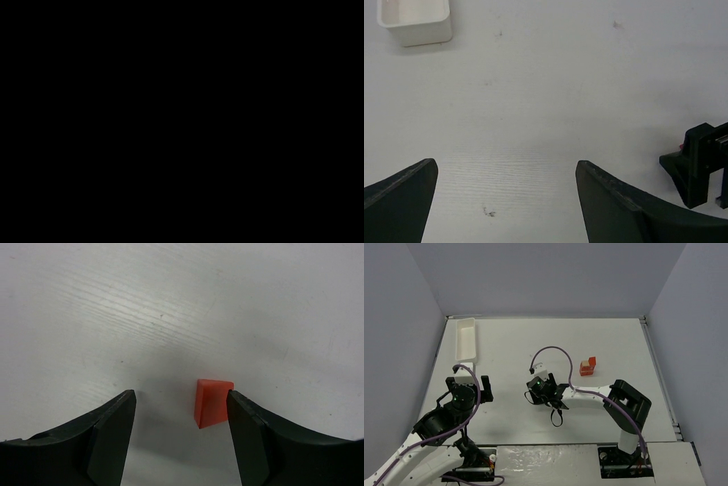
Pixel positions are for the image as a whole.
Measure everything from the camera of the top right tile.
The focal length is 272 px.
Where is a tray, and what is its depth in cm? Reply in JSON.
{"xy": [425, 32], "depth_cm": 38.7}
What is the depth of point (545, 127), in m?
0.381
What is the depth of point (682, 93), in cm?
40.1
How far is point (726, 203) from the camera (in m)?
0.258
